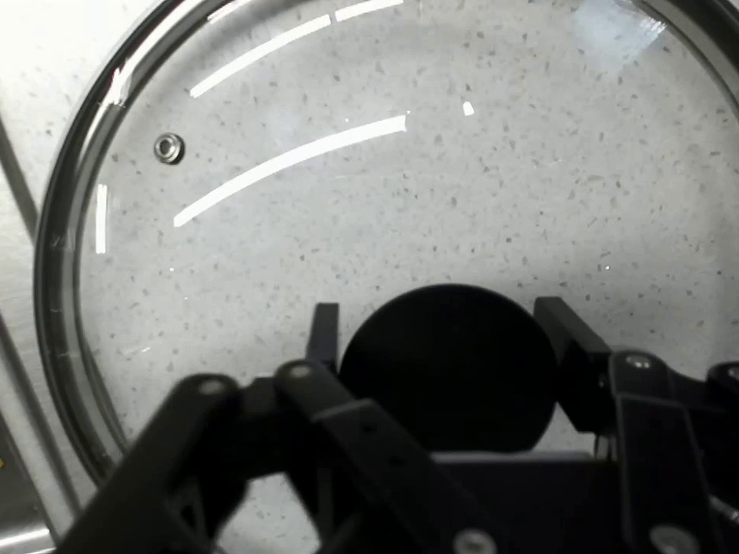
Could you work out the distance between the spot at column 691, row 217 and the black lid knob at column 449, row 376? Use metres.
0.144 metres
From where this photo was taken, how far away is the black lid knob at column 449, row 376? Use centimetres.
14.8 centimetres
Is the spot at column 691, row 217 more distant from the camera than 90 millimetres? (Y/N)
Y
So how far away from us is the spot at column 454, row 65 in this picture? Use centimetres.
21.1 centimetres
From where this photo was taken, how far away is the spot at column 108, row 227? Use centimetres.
21.5 centimetres
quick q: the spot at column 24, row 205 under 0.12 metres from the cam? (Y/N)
N
